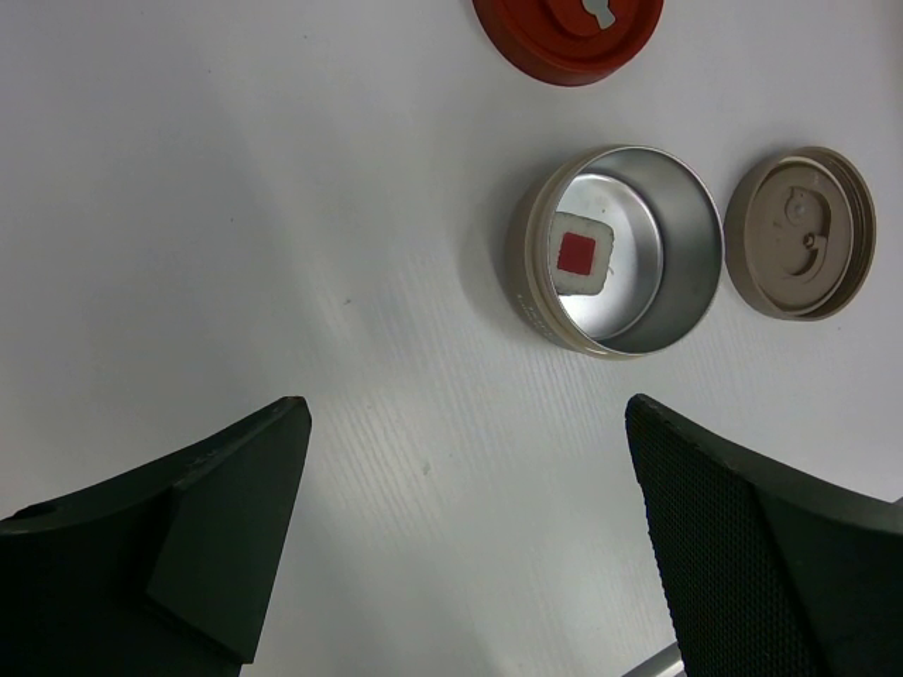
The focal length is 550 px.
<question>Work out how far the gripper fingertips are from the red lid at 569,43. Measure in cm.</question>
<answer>25.2 centimetres</answer>
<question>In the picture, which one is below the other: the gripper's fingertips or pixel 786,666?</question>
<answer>pixel 786,666</answer>
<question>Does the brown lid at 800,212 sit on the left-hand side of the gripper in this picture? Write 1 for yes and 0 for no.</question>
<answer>0</answer>
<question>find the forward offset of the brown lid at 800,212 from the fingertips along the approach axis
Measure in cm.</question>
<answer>23.0 centimetres</answer>
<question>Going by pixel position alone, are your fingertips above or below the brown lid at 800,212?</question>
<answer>below</answer>
